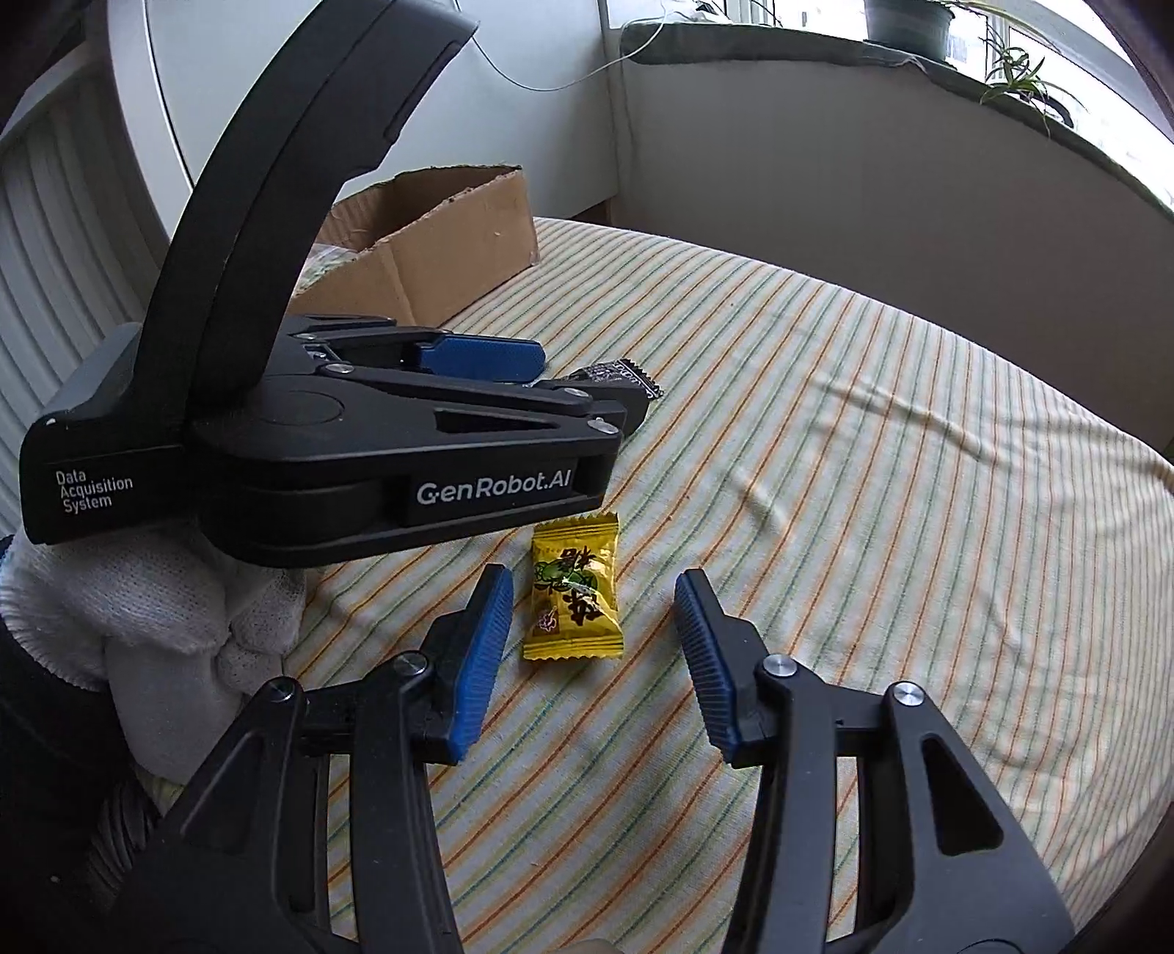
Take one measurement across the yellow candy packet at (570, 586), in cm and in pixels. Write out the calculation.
True span ~ 2.4 cm
Edge pixels: (532, 587), (615, 585)
Span in the image = sqrt((615 - 532)**2 + (587 - 585)**2) = 83 px
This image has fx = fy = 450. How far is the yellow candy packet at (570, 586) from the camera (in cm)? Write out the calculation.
Depth = focal length * true span / span in the image = 450 * 2.4 / 83 = 13.0 cm
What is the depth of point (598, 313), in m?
0.218
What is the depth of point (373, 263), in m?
0.171
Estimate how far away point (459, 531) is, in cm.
7.5
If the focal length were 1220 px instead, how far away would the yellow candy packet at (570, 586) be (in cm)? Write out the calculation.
Depth = focal length * true span / span in the image = 1220 * 2.4 / 83 = 35.3 cm
